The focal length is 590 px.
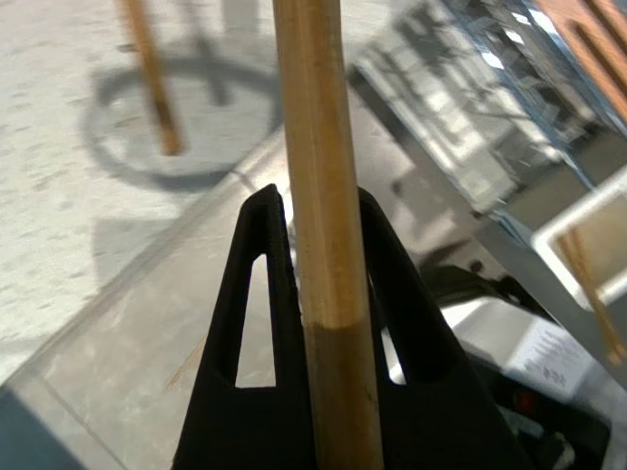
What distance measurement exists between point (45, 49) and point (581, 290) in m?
0.465

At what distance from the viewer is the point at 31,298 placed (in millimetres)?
249

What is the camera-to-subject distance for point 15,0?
23.0 cm

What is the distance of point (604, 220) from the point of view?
50.4 cm

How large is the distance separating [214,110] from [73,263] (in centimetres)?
9.0

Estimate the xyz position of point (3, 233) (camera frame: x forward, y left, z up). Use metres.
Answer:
(0.245, 0.136, 0.001)

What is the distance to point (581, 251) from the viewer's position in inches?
20.20

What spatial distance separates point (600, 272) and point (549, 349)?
0.348m

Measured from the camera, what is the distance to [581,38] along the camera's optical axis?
1.576ft

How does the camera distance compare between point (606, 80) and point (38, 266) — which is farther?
point (606, 80)

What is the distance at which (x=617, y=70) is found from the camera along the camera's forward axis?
0.483 meters

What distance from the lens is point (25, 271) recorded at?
0.811 feet

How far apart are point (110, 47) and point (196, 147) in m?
0.053

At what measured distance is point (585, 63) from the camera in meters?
0.487

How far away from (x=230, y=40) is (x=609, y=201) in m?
0.390

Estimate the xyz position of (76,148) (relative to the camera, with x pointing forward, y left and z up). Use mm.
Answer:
(238, 99, 36)

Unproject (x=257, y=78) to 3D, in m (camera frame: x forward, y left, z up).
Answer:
(0.229, 0.023, 0.061)

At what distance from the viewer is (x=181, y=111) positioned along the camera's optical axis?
0.234 metres

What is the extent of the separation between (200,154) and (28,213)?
8.1cm

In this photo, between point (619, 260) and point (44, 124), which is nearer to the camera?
point (44, 124)

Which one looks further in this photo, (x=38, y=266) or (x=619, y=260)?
(x=619, y=260)
